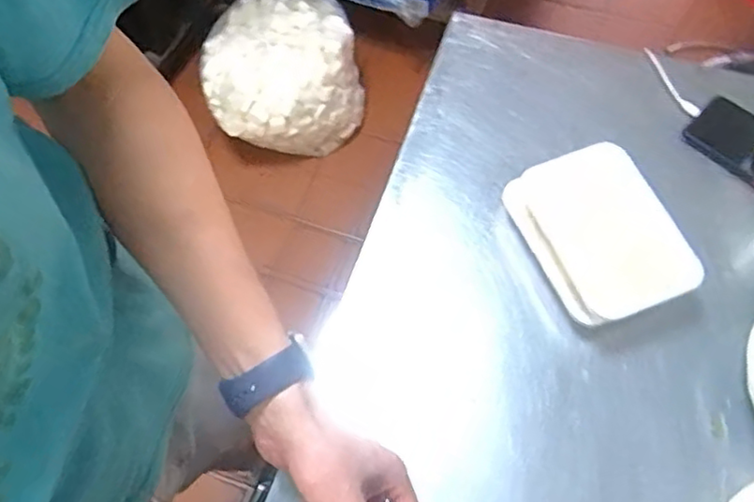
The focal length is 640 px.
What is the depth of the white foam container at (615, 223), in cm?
62.7
